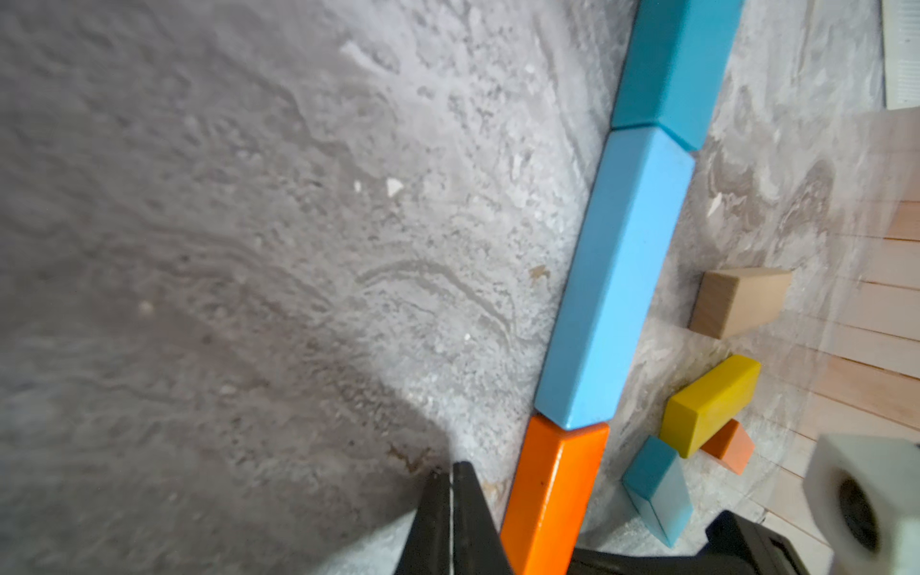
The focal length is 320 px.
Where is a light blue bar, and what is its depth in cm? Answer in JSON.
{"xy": [647, 166], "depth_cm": 8.8}
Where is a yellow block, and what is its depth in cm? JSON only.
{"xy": [704, 406], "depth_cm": 17.0}
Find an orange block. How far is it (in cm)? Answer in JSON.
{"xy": [560, 456], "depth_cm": 10.1}
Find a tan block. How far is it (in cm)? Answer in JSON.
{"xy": [742, 294], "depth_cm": 15.5}
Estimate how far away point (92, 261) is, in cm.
4.6
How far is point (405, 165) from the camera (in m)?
0.07
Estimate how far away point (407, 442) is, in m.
0.09
